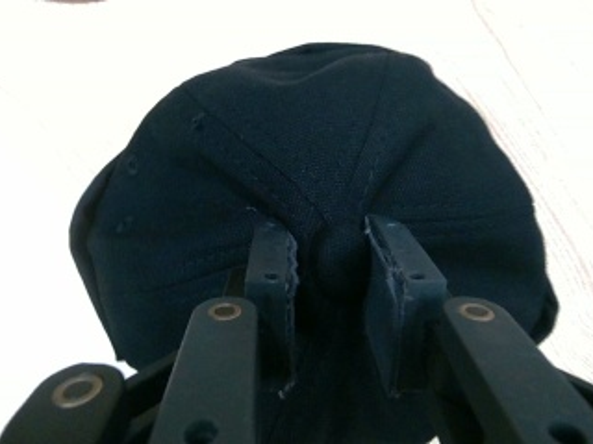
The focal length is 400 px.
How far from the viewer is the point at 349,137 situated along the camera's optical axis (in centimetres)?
11.0

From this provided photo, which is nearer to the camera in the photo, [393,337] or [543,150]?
[393,337]

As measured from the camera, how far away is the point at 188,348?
61 millimetres

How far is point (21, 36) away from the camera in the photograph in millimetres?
205

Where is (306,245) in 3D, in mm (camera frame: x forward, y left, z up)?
(101, -3, -6)

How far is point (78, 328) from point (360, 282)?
0.17 metres

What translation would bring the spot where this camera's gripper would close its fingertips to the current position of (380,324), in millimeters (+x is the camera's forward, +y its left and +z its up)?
(-27, -10, -15)

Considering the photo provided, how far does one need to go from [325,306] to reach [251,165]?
0.134 ft

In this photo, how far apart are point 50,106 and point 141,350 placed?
149 mm

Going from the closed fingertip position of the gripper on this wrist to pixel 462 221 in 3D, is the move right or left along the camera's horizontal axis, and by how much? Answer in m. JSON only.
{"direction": "right", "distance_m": 0.040}

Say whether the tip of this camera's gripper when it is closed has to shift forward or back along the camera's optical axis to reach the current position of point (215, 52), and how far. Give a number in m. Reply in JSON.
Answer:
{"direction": "forward", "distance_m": 0.093}

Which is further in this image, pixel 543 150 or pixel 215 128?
pixel 543 150

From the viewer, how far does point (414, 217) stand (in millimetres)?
114

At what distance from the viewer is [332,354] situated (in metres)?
0.10

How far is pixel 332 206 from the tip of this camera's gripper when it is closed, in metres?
0.01

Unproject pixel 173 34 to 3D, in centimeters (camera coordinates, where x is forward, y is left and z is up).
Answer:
(20.5, 6.3, 9.7)

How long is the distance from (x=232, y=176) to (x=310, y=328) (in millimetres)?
44

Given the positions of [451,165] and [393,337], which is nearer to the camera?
[393,337]

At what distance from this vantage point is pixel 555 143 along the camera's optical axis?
0.673 ft

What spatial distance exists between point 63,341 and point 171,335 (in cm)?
11.9

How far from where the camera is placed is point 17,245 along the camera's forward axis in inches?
7.97

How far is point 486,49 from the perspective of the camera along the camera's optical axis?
0.21m

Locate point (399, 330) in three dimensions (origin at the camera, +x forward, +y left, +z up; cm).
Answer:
(7.7, -2.0, -2.1)

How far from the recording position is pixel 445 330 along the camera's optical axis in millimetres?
68

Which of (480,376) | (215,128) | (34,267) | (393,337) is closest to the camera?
(480,376)

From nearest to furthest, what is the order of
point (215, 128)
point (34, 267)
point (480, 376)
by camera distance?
point (480, 376), point (215, 128), point (34, 267)
